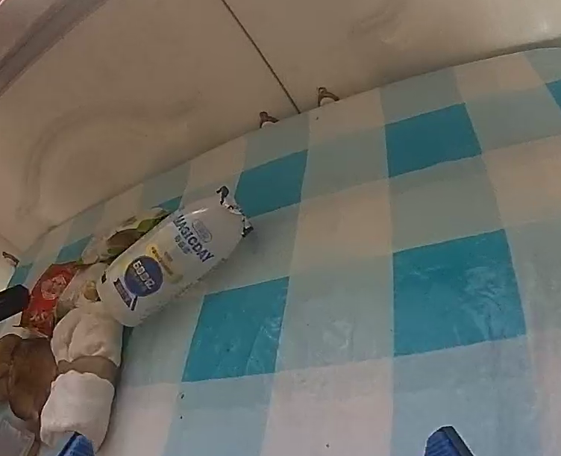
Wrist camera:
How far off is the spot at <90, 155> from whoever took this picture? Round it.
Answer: I'd say 42cm.
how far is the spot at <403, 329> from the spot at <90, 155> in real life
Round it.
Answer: I'd say 35cm.
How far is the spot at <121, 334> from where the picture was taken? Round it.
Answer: Estimated at 26cm.
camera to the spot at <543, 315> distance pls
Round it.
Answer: About 16cm from the camera.
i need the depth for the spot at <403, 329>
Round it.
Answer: The spot at <403, 329> sits about 18cm away.
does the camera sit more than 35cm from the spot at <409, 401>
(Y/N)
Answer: N
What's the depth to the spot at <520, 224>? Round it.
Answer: Looks like 19cm.
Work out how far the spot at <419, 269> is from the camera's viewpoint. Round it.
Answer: Somewhere near 20cm.
